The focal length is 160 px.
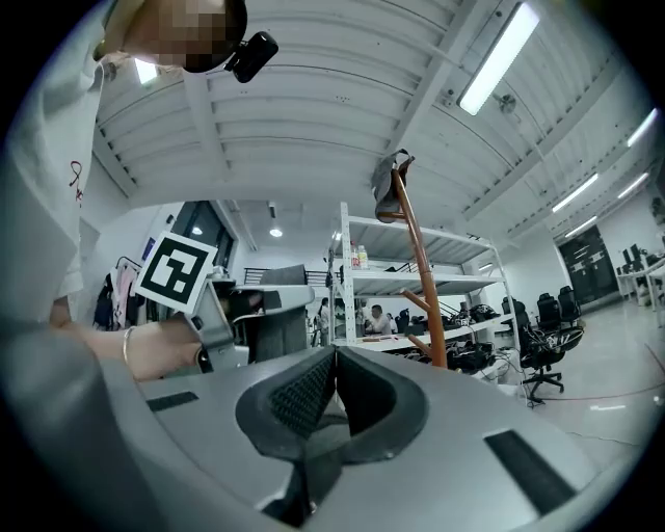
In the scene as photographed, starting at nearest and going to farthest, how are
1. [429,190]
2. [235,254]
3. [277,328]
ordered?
[277,328] < [429,190] < [235,254]

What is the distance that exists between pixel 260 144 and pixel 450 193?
8.856 ft

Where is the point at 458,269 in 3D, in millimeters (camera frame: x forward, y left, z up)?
(1996, -1836, -37)

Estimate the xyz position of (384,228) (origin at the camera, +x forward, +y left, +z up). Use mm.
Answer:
(1137, -371, 295)

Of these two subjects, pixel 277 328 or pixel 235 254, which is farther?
pixel 235 254

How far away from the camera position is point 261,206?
4.62 m

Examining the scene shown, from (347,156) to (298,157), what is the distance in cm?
56.0

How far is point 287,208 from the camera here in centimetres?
472.6

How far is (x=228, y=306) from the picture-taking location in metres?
0.14

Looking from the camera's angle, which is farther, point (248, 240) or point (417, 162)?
point (248, 240)

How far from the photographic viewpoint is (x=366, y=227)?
1169mm

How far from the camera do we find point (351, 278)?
2.932ft

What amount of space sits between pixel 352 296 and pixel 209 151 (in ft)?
6.47

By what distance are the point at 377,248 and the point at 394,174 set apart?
1.04m

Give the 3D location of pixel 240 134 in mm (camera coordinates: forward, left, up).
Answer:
(1206, 1002, 1398)

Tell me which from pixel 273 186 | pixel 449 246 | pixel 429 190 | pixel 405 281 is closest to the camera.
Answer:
pixel 405 281

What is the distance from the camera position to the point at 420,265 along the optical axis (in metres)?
0.37

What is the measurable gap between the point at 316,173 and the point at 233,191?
1074 mm

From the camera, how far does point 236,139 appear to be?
1241 mm

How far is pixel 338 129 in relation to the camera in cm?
128.4

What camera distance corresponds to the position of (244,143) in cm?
131.6

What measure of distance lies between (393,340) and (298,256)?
5.95 metres

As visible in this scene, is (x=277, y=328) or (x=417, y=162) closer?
(x=277, y=328)
